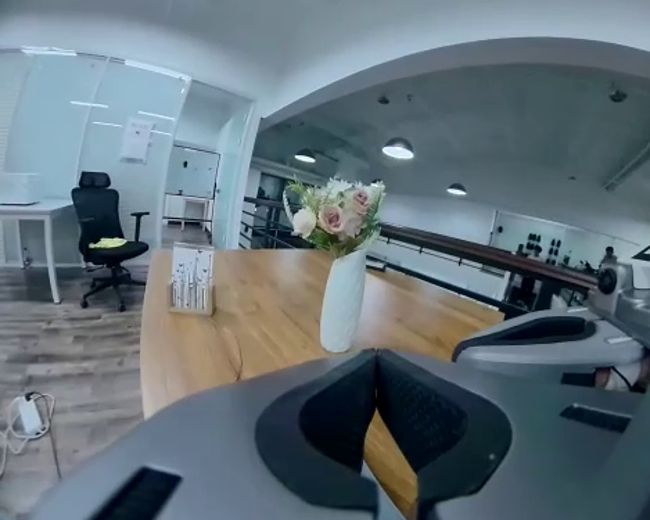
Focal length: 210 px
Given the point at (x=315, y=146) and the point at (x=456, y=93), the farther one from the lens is the point at (x=315, y=146).
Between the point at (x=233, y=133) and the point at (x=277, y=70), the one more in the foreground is the point at (x=277, y=70).
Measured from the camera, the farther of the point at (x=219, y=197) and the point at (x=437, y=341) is the point at (x=219, y=197).
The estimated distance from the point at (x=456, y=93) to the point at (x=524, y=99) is 1.0 metres.
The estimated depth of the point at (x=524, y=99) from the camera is 1.5 metres.
